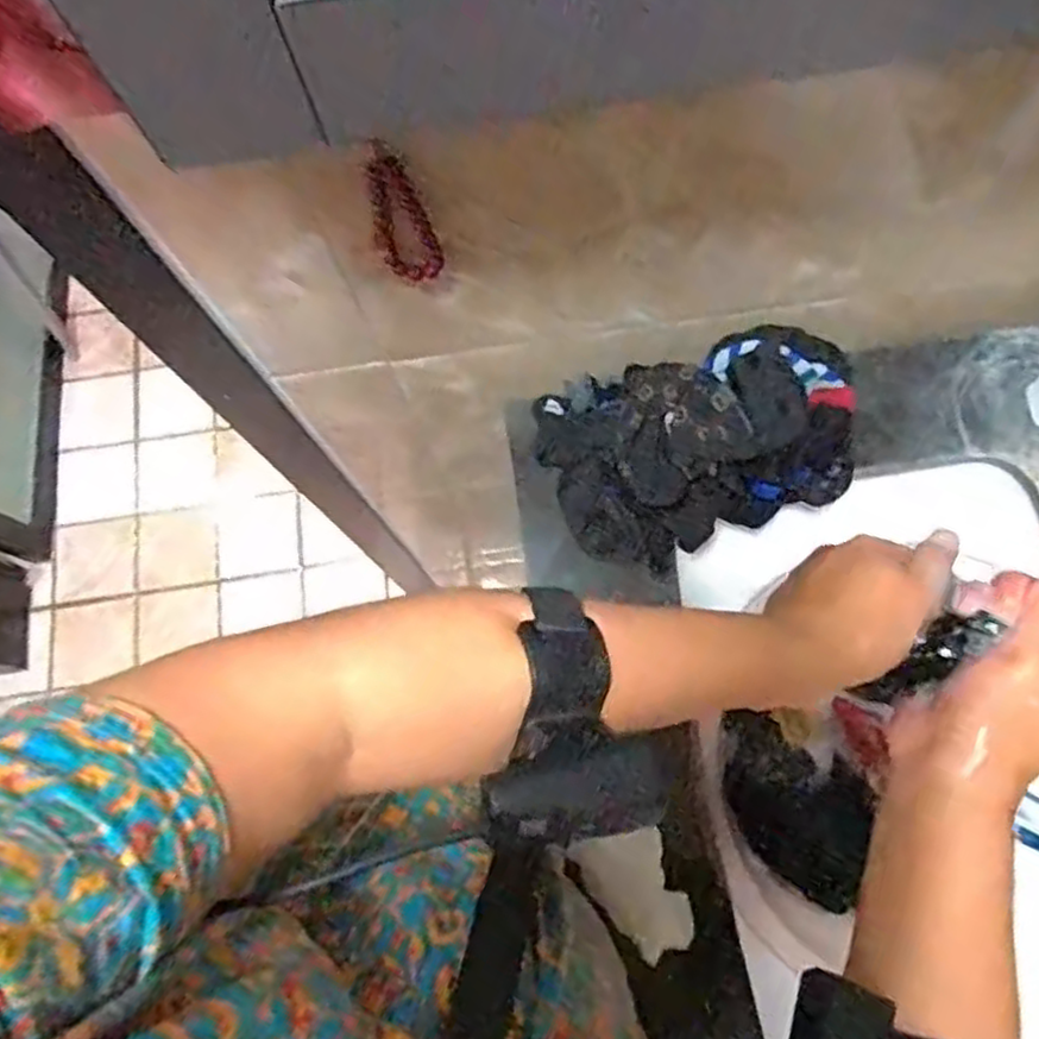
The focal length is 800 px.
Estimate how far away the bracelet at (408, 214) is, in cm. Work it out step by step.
Opposite edges: (371, 143), (430, 283)
Real size ≈ 8.5 cm
Size in pixels = √((430 - 371)² + (283 - 143)²) = 152 px
Distance from the camera = focal length · real size / size in pixels = 800 · 8.5 / 152 = 44.7 cm
